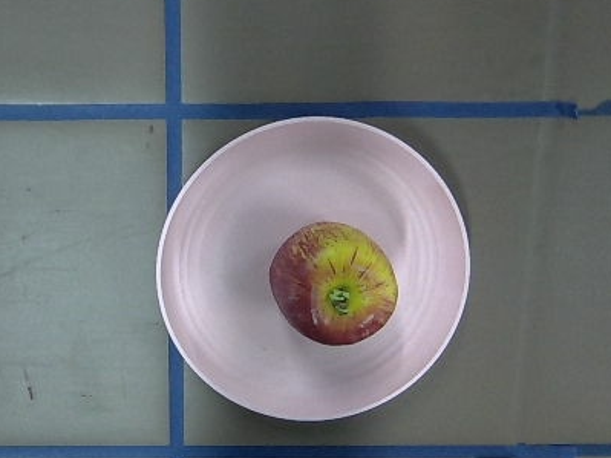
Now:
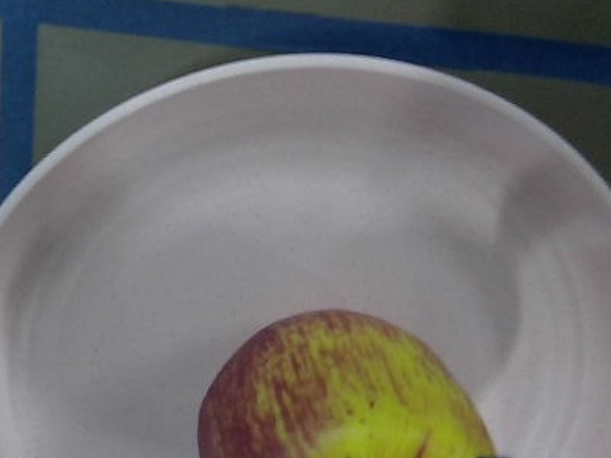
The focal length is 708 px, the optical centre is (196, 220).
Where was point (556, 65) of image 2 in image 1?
[400, 111]
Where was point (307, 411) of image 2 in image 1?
[312, 247]
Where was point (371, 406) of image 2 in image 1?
[335, 241]
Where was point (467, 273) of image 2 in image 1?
[379, 205]
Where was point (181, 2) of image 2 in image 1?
[240, 103]
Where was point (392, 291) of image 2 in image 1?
[347, 218]
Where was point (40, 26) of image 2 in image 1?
[182, 120]
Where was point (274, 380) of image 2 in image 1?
[298, 243]
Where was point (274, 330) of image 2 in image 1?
[296, 232]
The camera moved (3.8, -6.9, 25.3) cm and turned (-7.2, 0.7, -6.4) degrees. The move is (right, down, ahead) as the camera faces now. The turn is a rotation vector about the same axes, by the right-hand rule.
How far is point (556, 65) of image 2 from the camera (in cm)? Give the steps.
Match in image 1: (400, 111)
Lens distortion: small
With the camera's turn undone = (400, 111) rotated by (7.2, -0.7, 6.4) degrees = (412, 42)
Shift in x = 412 − 556 = -144 px
Pixels from centre = 412 − 196 = 216 px
Depth = (focal length × move right − pixels from centre × move ahead) ÷ shift = (708 × 3.8 − 216 × 25.3) ÷ (-144) = (2690.4 − 5464.8) ÷ (-144) = -2774.4 ÷ (-144) = 19.3 cm
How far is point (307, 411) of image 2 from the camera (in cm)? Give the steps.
Match in image 1: (312, 247)
Lens distortion: small
With the camera's turn undone = (312, 247) rotated by (7.2, -0.7, 6.4) degrees = (305, 170)
Shift in y = 170 − 411 = -241 px
Pixels from centre = 170 − 220 = -50 px
Depth = (focal length × move down − pixels from centre × move ahead) ÷ shift = (708 × (-6.9) − (-50) × 25.3) ÷ (-241) = (-4885.2 − (-1265)) ÷ (-241) = -3620.2 ÷ (-241) = 15.0 cm
